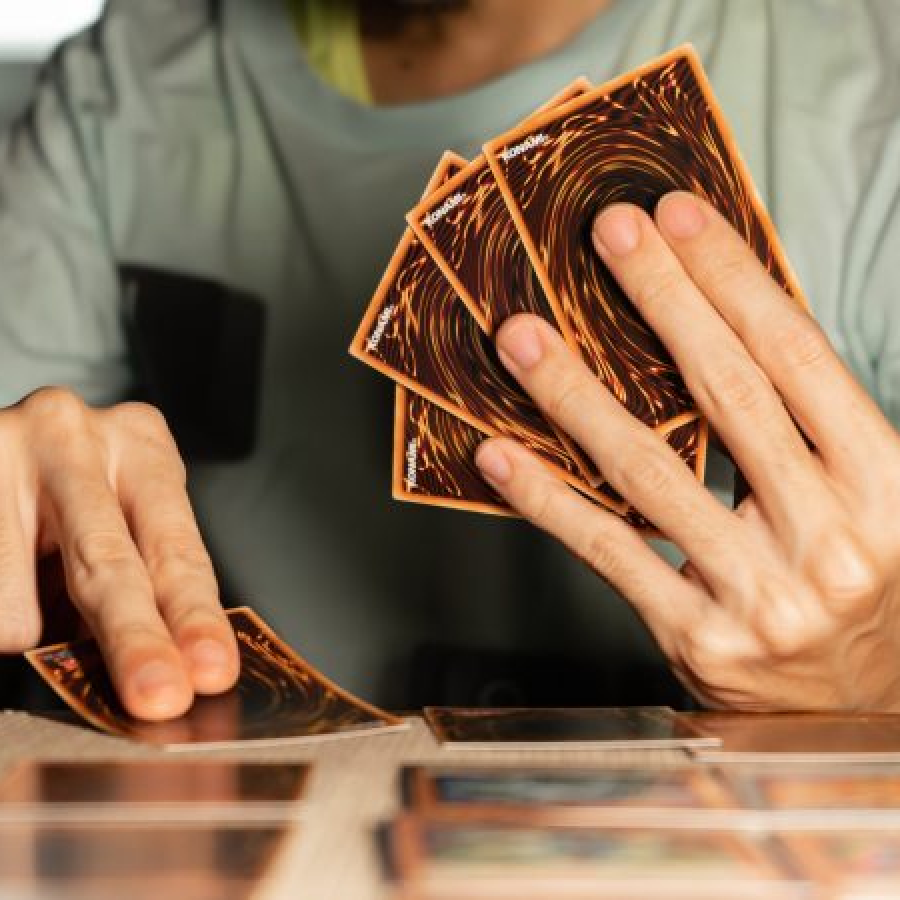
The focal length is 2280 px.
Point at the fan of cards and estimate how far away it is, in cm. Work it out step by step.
Position in the image: (547, 275)
Opposite edges: (395, 495), (699, 63)
Apparent span = √((699 − 395)² + (495 − 63)²) = 528 px
Physical span ≈ 13.9 cm
Distance from the camera = focal length × physical span ÷ apparent span = 2280 × 13.9 ÷ 528 = 60.0 cm
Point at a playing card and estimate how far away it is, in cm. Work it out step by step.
Position in the image: (625, 169)
Opposite edges: (617, 397), (633, 73)
Apparent span = √((633 − 617)² + (397 − 73)²) = 324 px
Physical span ≈ 8.5 cm
Distance from the camera = focal length × physical span ÷ apparent span = 2280 × 8.5 ÷ 324 = 59.8 cm
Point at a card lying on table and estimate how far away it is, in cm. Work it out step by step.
Position in the image: (225, 715)
Opposite edges: (33, 667), (405, 723)
Apparent span = √((405 − 33)² + (723 − 667)²) = 376 px
Physical span ≈ 8.7 cm
Distance from the camera = focal length × physical span ÷ apparent span = 2280 × 8.7 ÷ 376 = 52.8 cm
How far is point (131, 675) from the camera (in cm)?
51.7
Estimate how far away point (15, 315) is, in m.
0.846
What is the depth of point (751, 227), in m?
0.603
